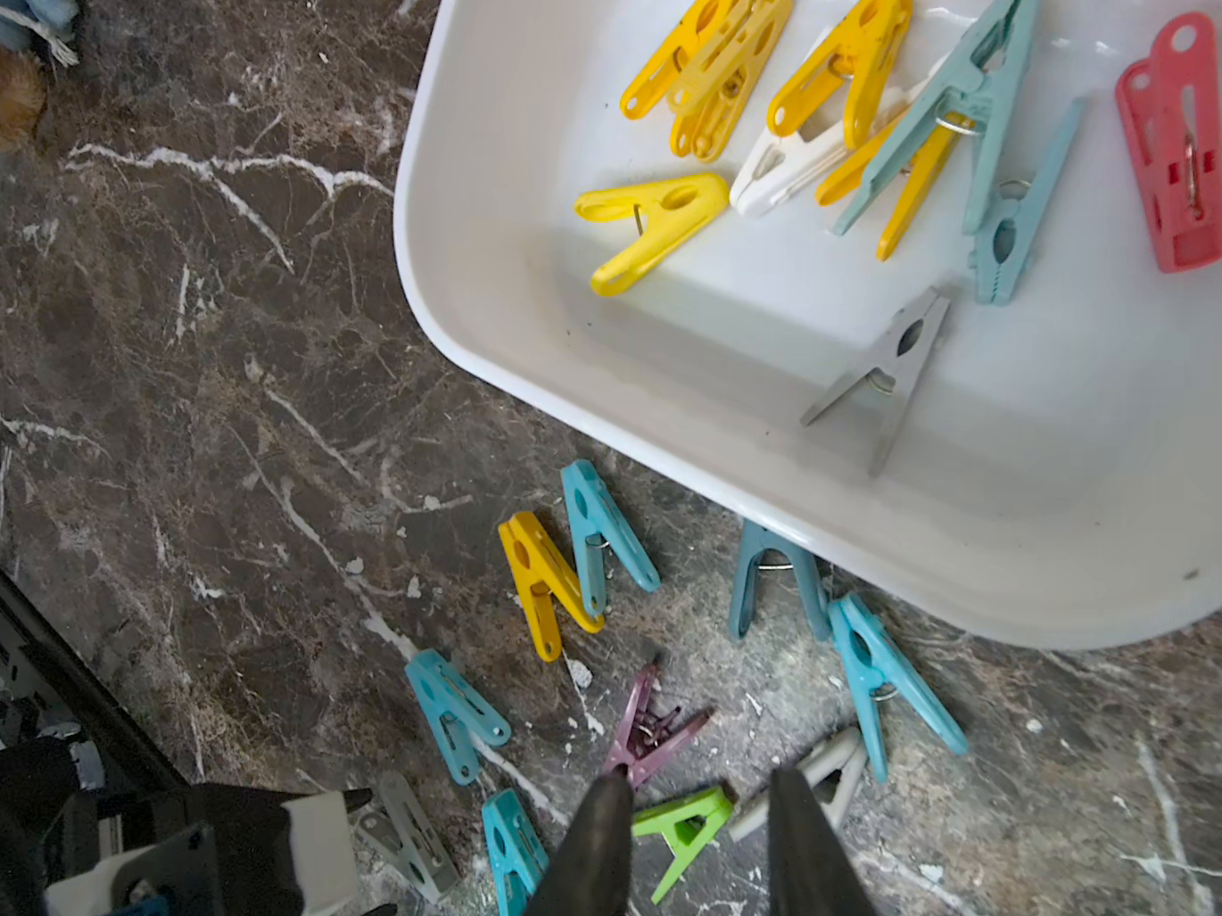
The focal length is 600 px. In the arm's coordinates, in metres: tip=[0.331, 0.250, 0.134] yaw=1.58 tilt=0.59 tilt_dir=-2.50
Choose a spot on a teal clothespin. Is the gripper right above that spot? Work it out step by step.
Teal clothespin: at (873, 662)
Spot straight below the gripper: (822, 633)
Offset right in the image ≈ 0.016 m
Offset up in the image ≈ -0.008 m
Image right, in the arm's axes = (cos(yaw), sin(yaw)) = (cos(1.58), sin(1.58)) = (-0.009, 1.000)
Image up, in the arm's axes = (-sin(yaw), cos(yaw)) = (-1.000, -0.009)
Move = offset right · image right + offset up · image up = 0.016 · (-0.009, 1.000) + (-0.008) · (-1.000, -0.009) = (0.008, 0.016) m
Target = tip + move = (0.331, 0.250) + (0.008, 0.016) = (0.339, 0.266) m
Distance to move = √(0.008² + 0.016²) = 0.018 m
Lined up (within 0.02 m)? 0.018 < 0.02, so yes
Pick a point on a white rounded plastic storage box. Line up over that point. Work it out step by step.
White rounded plastic storage box: at (1141, 416)
Spot straight below the gripper: (822, 633)
Offset right in the image ≈ 0.089 m
Offset up in the image ≈ 0.064 m
Image right, in the arm's axes = (cos(yaw), sin(yaw)) = (cos(1.58), sin(1.58)) = (-0.009, 1.000)
Image up, in the arm's axes = (-sin(yaw), cos(yaw)) = (-1.000, -0.009)
Move = offset right · image right + offset up · image up = 0.089 · (-0.009, 1.000) + 0.064 · (-1.000, -0.009) = (-0.065, 0.088) m
Target = tip + move = (0.331, 0.250) + (-0.065, 0.088) = (0.266, 0.338) m
Distance to move = √((-0.065)² + 0.088²) = 0.109 m
Lined up before moving (within 0.02 m)? 0.109 ≥ 0.02, so no
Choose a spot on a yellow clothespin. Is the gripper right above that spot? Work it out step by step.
Yellow clothespin: at (677, 205)
Spot straight below the gripper: (822, 633)
Offset right in the image ≈ -0.052 m
Offset up in the image ≈ 0.137 m
Image right, in the arm's axes = (cos(yaw), sin(yaw)) = (cos(1.58), sin(1.58)) = (-0.009, 1.000)
Image up, in the arm's axes = (-sin(yaw), cos(yaw)) = (-1.000, -0.009)
Move = offset right · image right + offset up · image up = -0.052 · (-0.009, 1.000) + 0.137 · (-1.000, -0.009) = (-0.137, -0.053) m
Target = tip + move = (0.331, 0.250) + (-0.137, -0.053) = (0.194, 0.197) m
Distance to move = √((-0.137)² + (-0.053)²) = 0.147 m
Lined up (within 0.02 m)? 0.147 ≥ 0.02, so no
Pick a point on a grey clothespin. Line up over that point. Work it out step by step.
Grey clothespin: at (897, 353)
Spot straight below the gripper: (822, 633)
Offset right in the image ≈ 0.023 m
Offset up in the image ≈ 0.085 m
Image right, in the arm's axes = (cos(yaw), sin(yaw)) = (cos(1.58), sin(1.58)) = (-0.009, 1.000)
Image up, in the arm's axes = (-sin(yaw), cos(yaw)) = (-1.000, -0.009)
Move = offset right · image right + offset up · image up = 0.023 · (-0.009, 1.000) + 0.085 · (-1.000, -0.009) = (-0.085, 0.022) m
Target = tip + move = (0.331, 0.250) + (-0.085, 0.022) = (0.246, 0.272) m
Distance to move = √((-0.085)² + 0.022²) = 0.088 m
Lined up before moving (within 0.02 m)? 0.088 ≥ 0.02, so no
